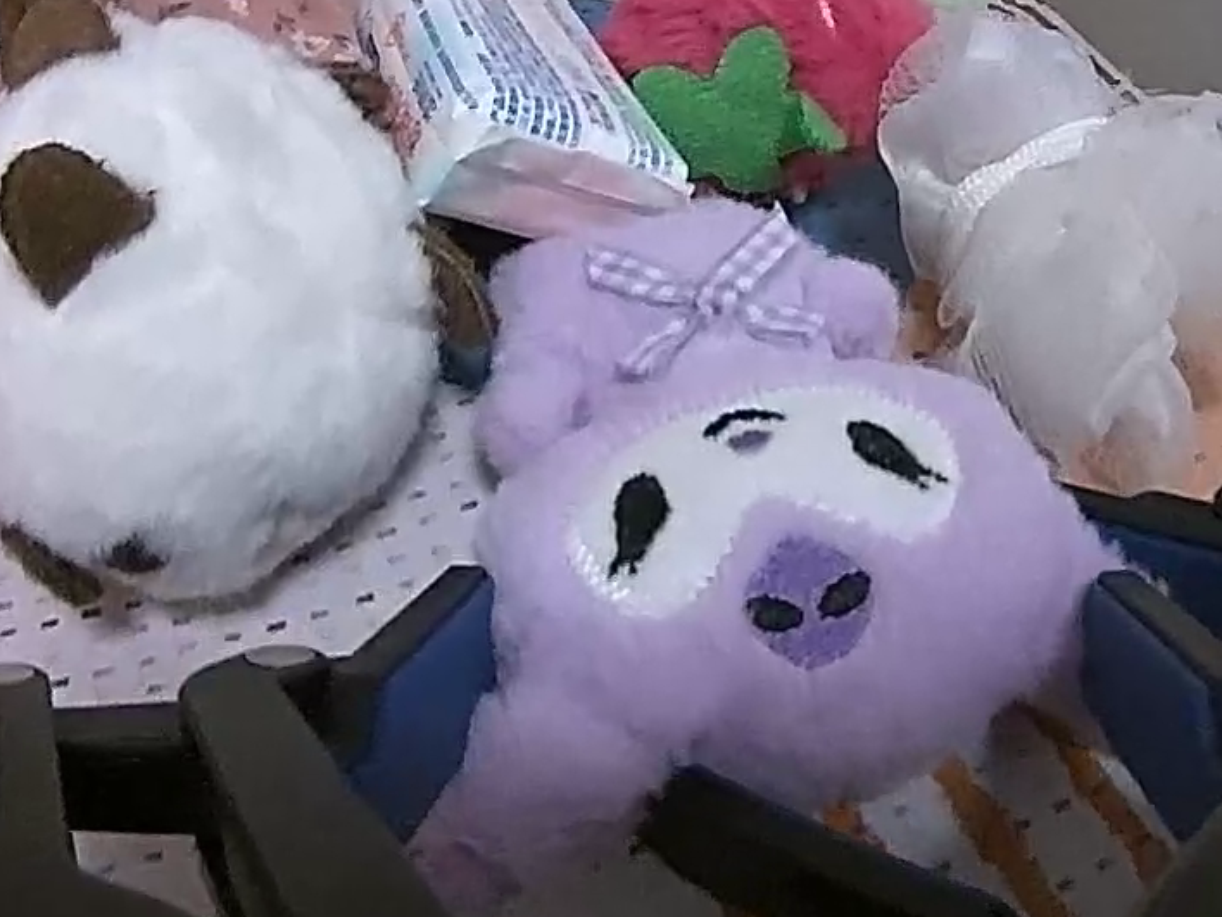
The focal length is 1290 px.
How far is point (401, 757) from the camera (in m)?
0.109
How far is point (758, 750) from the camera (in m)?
0.130
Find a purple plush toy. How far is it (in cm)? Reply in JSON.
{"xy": [599, 316], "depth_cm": 18.7}
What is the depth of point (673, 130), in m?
0.224
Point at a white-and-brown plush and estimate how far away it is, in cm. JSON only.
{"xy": [178, 278], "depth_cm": 13.6}
